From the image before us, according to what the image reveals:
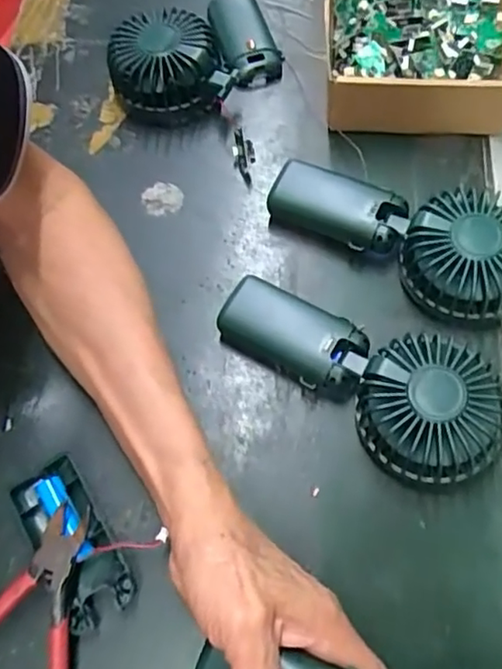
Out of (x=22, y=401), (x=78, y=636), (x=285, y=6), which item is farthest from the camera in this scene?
(x=285, y=6)

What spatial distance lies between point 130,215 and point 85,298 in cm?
10.8

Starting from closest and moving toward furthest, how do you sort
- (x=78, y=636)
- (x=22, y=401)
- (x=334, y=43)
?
(x=78, y=636)
(x=22, y=401)
(x=334, y=43)

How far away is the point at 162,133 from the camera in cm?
46.8

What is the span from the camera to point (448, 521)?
0.36 m

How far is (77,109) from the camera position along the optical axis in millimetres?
477

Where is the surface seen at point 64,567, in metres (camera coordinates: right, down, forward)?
(-0.103, 0.128, 0.336)

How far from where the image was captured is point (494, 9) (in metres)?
0.45

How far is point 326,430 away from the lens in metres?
0.38

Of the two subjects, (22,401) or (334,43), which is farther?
(334,43)

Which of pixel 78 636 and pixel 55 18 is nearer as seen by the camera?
pixel 78 636

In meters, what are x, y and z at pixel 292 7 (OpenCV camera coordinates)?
(0.036, -0.287, 0.505)

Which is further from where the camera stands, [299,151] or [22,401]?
[299,151]

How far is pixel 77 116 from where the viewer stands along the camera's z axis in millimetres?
473

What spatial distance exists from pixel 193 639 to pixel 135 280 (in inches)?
8.39

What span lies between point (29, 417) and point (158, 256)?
13.9 cm

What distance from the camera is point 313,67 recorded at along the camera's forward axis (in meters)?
0.49

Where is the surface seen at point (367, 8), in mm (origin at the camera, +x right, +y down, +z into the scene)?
(94, -263, 463)

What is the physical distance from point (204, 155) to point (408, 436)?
0.27 metres

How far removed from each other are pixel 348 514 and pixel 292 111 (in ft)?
1.03

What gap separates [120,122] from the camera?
471 millimetres

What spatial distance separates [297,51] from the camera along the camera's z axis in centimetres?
49.2

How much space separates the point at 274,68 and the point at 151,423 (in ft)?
1.04
